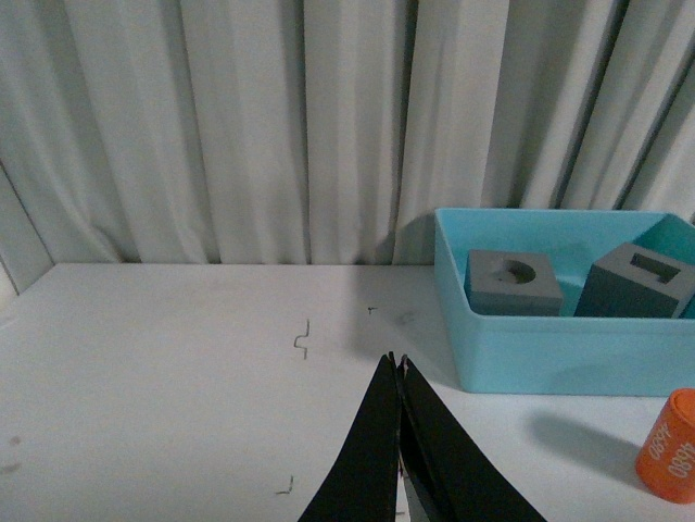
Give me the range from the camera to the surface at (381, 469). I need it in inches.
2.6 inches or so.
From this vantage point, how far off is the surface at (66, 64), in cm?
The depth is 50.0 centimeters.
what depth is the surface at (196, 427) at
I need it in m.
The depth is 0.407 meters.
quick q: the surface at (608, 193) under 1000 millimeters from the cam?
yes
